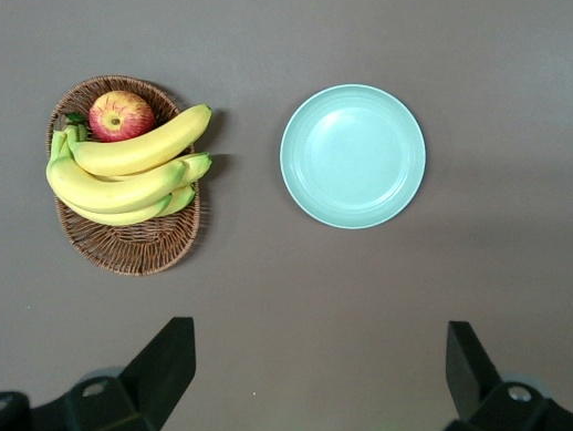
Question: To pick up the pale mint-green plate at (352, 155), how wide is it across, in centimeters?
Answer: 20.2 cm, roughly.

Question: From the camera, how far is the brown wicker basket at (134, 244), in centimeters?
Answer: The camera is 63.0 cm from the brown wicker basket at (134, 244).

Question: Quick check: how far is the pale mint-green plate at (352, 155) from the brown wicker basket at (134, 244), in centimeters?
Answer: Just about 34.7 cm.

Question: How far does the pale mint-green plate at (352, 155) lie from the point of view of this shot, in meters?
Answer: 0.610 m or so.

